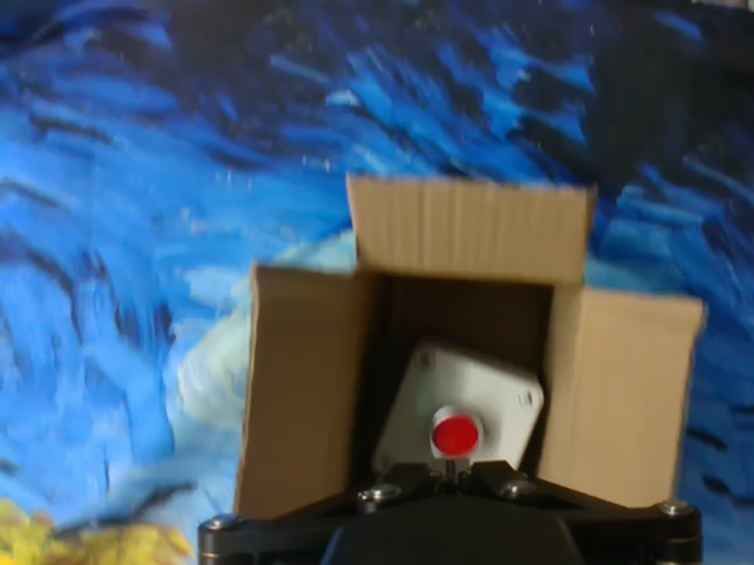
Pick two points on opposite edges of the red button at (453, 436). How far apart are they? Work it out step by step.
True span ≈ 2.3 cm
Edge pixels: (432, 436), (478, 436)
Span in the image = 478 - 432 = 46 px
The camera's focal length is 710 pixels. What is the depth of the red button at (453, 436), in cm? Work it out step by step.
Depth = focal length × true span / span in the image = 710 × 2.3 / 46 = 35.5 cm
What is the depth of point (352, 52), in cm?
44.6
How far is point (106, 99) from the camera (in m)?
0.444
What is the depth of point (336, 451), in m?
0.332
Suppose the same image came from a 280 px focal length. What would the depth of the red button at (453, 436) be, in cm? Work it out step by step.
Depth = focal length × true span / span in the image = 280 × 2.3 / 46 = 14.0 cm
